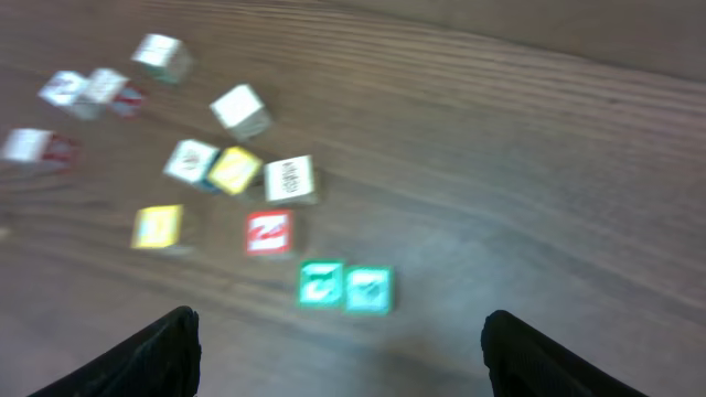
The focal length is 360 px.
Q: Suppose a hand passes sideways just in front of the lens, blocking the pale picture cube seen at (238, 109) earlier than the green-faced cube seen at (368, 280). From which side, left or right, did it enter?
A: left
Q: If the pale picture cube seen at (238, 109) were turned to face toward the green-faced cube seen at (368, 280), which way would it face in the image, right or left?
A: right
